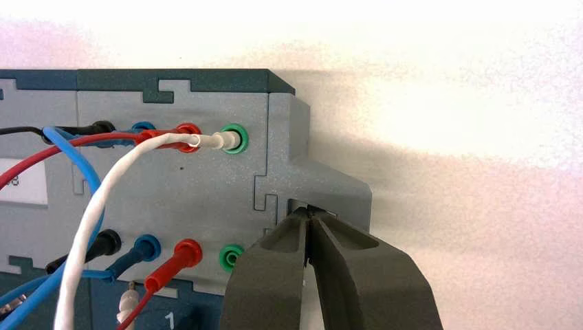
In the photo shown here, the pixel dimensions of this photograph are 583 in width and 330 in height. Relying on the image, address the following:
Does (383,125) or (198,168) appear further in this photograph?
(383,125)

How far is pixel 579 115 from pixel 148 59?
0.986ft

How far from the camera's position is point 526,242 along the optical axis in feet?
0.65

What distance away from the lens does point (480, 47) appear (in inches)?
7.33

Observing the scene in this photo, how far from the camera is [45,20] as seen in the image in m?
0.24

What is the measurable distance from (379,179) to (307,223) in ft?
0.36

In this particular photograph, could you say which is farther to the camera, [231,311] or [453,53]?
[453,53]

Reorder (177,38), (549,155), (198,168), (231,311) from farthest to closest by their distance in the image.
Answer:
(177,38)
(549,155)
(198,168)
(231,311)

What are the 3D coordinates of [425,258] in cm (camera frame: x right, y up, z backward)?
(10.0, -6.7, -21.1)

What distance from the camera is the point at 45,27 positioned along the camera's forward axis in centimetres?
24.2

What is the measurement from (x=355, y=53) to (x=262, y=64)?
0.07 m

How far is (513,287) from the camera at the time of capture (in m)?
0.20

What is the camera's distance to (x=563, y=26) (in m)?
0.18

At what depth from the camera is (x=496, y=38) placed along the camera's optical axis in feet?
0.60

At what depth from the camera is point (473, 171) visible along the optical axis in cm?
19.7

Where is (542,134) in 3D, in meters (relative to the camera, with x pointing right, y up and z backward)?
(0.164, 0.021, -0.186)

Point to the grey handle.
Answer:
[331,186]

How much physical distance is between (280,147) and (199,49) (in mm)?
126
